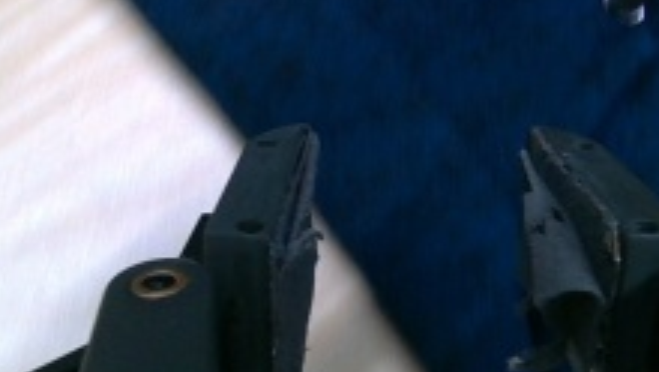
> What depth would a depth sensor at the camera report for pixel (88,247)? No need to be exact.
The depth is 138 mm.
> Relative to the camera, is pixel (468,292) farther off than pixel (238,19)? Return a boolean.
False
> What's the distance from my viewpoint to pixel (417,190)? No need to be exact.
140 mm or so.
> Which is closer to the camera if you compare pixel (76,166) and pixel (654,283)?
Pixel (654,283) is closer to the camera.
